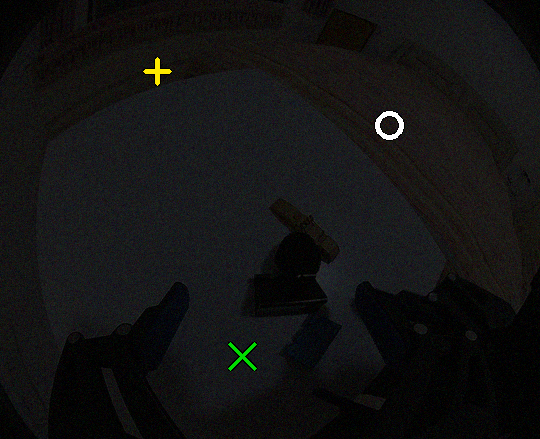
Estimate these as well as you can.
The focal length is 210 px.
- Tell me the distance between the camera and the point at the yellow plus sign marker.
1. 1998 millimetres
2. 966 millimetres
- 2
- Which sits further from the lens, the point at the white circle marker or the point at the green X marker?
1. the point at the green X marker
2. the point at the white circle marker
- 2
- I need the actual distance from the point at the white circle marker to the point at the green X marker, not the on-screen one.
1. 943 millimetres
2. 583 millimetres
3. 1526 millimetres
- 2
